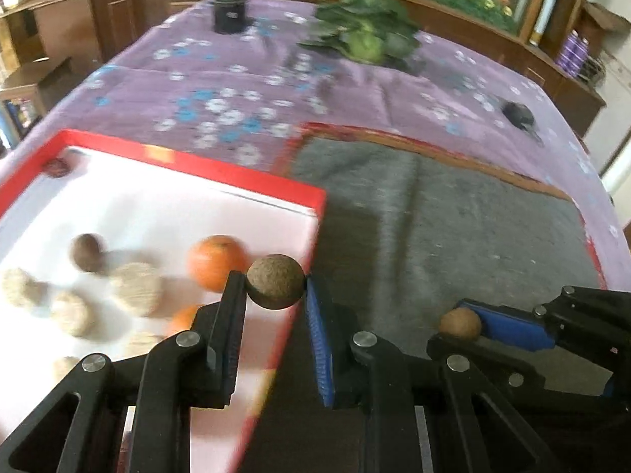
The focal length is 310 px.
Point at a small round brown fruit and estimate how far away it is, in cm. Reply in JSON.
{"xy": [276, 288], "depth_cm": 11.1}
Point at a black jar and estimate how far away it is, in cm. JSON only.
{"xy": [231, 12], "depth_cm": 43.5}
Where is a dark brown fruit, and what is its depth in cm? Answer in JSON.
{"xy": [87, 250], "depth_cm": 16.9}
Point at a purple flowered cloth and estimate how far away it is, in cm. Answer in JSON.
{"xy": [227, 91], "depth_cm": 34.2}
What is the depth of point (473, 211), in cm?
24.9
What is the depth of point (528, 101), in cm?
44.4
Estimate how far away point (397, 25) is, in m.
0.359
